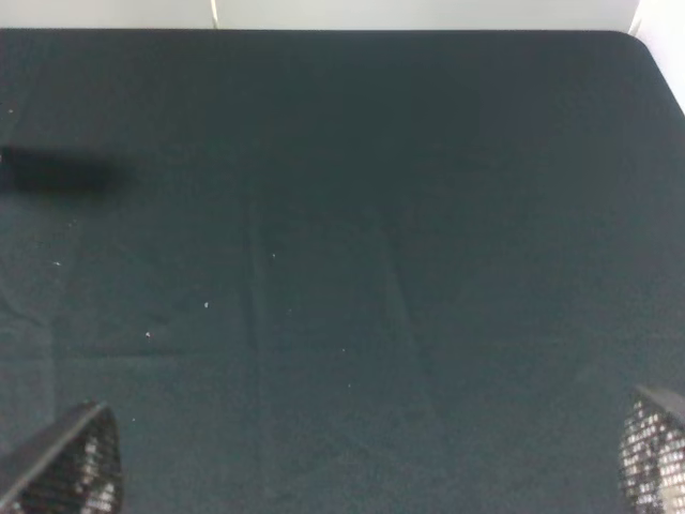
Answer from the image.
**Question:** Order point column 502, row 425 and point column 580, row 35 by distance to the camera: which is closest?
a) point column 580, row 35
b) point column 502, row 425
**Answer:** b

**Question:** Is point column 522, row 79 nearer to the point the photo was taken from than point column 463, row 184?
a) Yes
b) No
**Answer:** b

**Question:** Verify: point column 135, row 93 has smaller depth from the camera than point column 541, row 380.
a) Yes
b) No
**Answer:** b

**Question:** Is distance camera to point column 224, row 303 smaller than 70cm?
a) Yes
b) No
**Answer:** a

**Question:** How much distance lies between point column 541, row 380 and point column 502, row 425, point to point?
a) 1.9cm
b) 0.9cm
c) 4.1cm
**Answer:** c

